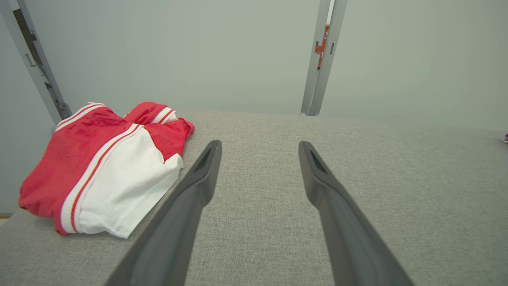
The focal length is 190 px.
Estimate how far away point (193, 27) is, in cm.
62.4
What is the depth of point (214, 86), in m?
0.724
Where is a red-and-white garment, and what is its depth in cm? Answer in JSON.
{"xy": [99, 174], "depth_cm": 20.8}
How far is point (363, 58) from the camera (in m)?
0.661
